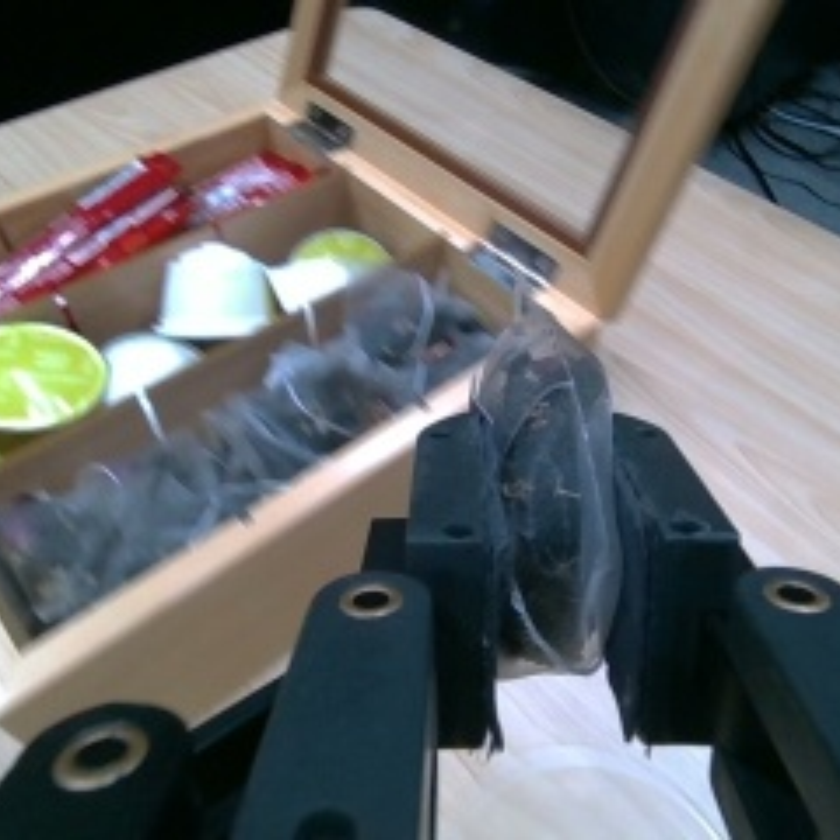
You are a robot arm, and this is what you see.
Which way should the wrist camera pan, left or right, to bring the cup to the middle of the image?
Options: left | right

left

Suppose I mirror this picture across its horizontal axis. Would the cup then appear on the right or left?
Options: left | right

left

